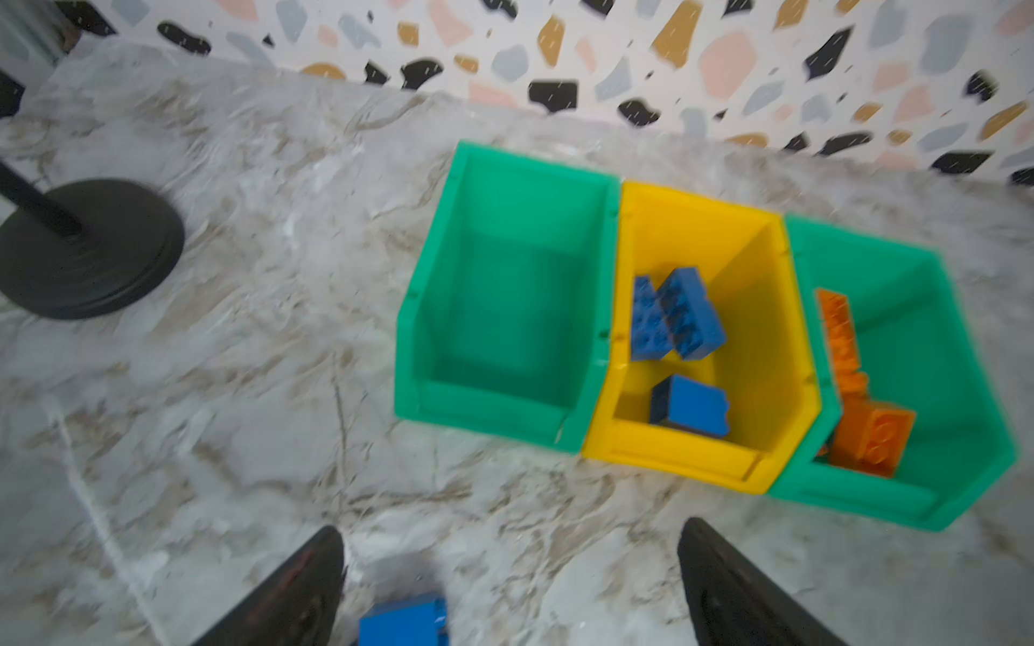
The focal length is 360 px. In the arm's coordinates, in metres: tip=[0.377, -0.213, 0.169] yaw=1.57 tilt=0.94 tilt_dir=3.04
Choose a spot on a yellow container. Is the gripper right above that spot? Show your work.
Yellow container: at (743, 262)
Where the gripper would land: (478, 533)
Offset right in the picture ≈ 0.195 m
Offset up in the picture ≈ 0.175 m
Picture right, in the arm's axes = (cos(yaw), sin(yaw)) = (cos(1.57), sin(1.57)) = (0.001, 1.000)
Picture up, in the arm's axes = (-sin(yaw), cos(yaw)) = (-1.000, 0.001)
Move = offset right * picture right + offset up * picture up = 0.195 * (0.001, 1.000) + 0.175 * (-1.000, 0.001) = (-0.175, 0.195) m
Target = tip + move = (0.377, -0.213) + (-0.175, 0.195) = (0.202, -0.018) m
Length of the move = sqrt((-0.175)^2 + 0.195^2) = 0.262 m
Lined up (within 0.02 m)? 0.262 >= 0.02, so no
